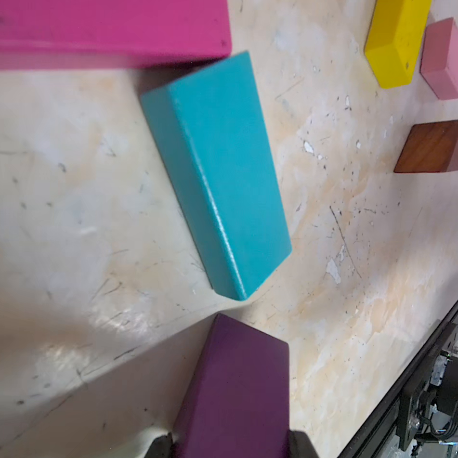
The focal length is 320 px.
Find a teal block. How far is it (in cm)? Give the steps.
Position in the image: (217, 169)
Endpoints: (192, 73), (268, 276)
Size in the image = sqrt((268 - 192)**2 + (276 - 73)**2) = 217 px
Physical size ~ 5.9 cm
Distance from the camera = focal length * physical size / size in the image = 320 * 5.9 / 217 = 8.7 cm
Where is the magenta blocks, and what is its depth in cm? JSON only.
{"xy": [78, 25], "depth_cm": 5.6}
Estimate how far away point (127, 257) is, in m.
0.087
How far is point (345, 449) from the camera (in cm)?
24.4
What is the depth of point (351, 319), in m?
0.207
